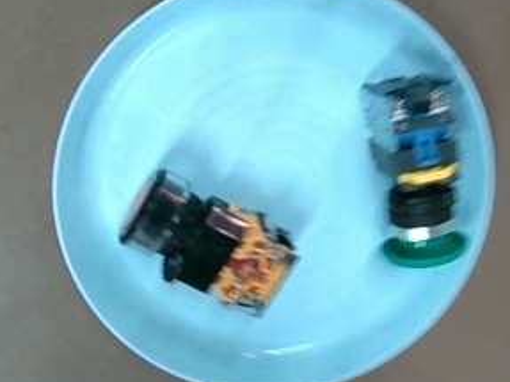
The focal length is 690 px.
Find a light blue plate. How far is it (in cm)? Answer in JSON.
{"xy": [230, 87], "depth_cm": 29.2}
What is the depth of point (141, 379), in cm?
31.4
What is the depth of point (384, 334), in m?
0.319
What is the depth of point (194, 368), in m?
0.303
